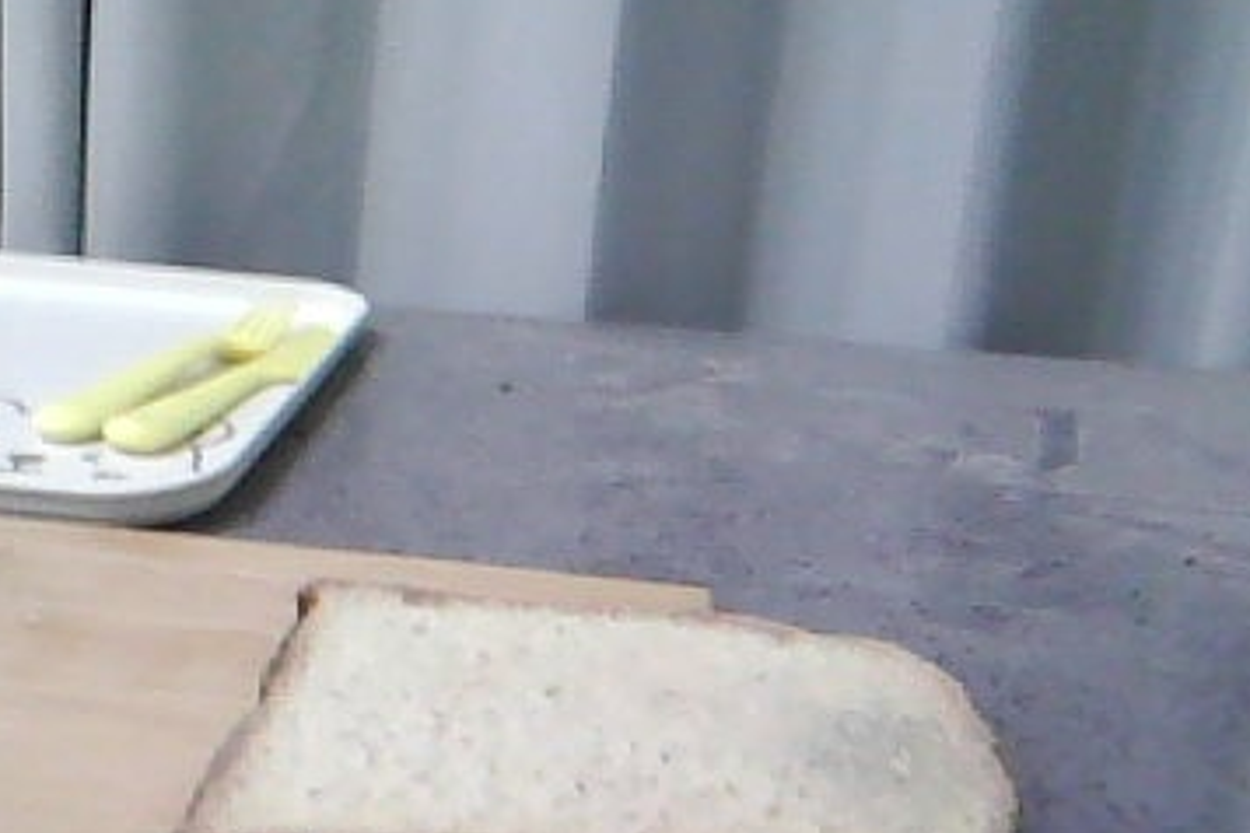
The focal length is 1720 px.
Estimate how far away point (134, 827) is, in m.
0.307
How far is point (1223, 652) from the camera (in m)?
0.448
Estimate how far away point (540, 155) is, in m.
0.755
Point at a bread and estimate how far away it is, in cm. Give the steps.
Location: (600, 771)
Opposite edges: (215, 761), (1015, 818)
Size in pixels = sqrt((1015 - 215)^2 + (818 - 761)^2) = 802 px
Real size ≈ 13.7 cm
Distance from the camera = focal length * real size / size in pixels = 1720 * 13.7 / 802 = 29.4 cm
